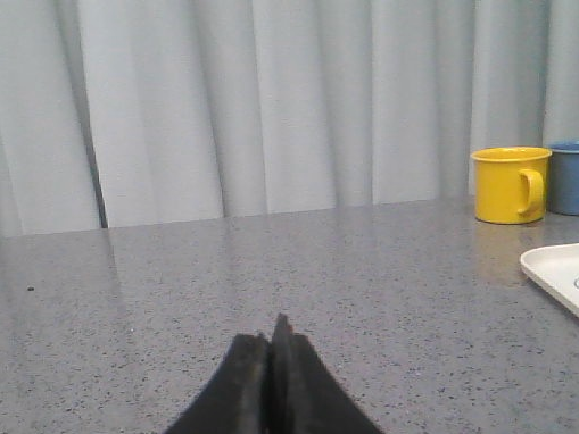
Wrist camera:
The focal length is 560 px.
Query: Check whether the width of the yellow mug at (511, 175) is under 4.4 centimeters.
Result: No
Query: How far away from the viewer does the yellow mug at (511, 175) sit? Answer in a sentence.
Result: I'd say 55.1 centimeters.
